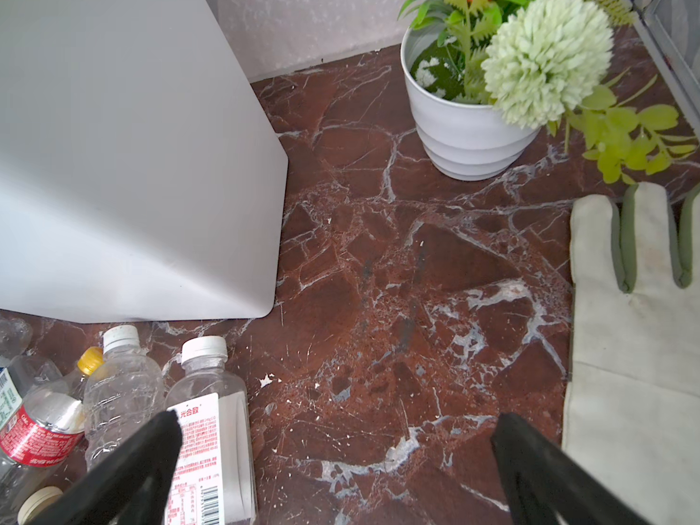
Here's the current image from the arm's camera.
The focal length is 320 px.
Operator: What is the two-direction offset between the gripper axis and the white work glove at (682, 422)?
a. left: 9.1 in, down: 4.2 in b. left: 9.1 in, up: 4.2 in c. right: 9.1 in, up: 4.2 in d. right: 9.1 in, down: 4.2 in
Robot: d
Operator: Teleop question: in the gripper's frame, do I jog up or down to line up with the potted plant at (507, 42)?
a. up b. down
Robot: a
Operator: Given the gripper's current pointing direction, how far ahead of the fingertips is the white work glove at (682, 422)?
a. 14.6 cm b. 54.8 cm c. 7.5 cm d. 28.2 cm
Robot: c
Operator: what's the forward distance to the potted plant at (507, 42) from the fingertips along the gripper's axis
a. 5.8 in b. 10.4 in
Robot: a
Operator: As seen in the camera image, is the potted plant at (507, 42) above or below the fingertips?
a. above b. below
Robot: a
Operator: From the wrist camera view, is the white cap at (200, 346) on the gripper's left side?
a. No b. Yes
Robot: b
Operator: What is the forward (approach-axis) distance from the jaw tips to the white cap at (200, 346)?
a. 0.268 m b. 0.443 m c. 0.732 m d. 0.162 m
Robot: d
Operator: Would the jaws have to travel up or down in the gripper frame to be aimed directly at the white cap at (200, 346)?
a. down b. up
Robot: a
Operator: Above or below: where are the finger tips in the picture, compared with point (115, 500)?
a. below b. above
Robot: b
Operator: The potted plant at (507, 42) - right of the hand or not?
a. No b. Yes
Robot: b
